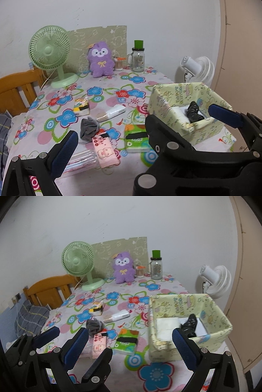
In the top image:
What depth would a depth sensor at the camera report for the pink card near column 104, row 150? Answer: Around 23.5cm.
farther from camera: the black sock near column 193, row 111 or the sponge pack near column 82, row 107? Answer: The sponge pack.
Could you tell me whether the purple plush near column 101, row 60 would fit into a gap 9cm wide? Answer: No.
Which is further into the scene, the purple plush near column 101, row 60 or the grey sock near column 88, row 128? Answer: The purple plush.
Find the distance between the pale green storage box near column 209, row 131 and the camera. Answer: Around 20.8cm.
